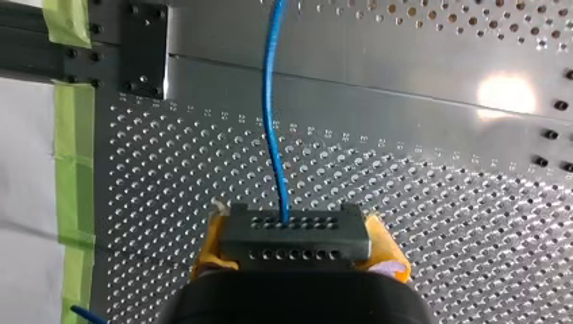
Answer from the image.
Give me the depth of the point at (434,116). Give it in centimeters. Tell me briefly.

From the viewpoint of this photo, the point at (434,116) is 43.3 cm away.

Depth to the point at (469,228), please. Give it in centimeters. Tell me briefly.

The point at (469,228) sits 46.5 cm from the camera.

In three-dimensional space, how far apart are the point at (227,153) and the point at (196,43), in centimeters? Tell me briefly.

distance from the point at (227,153) to the point at (196,43) is roughly 12.5 cm

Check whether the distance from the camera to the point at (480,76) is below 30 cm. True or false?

false

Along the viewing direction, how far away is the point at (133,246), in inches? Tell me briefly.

The point at (133,246) is at a depth of 20.7 in.

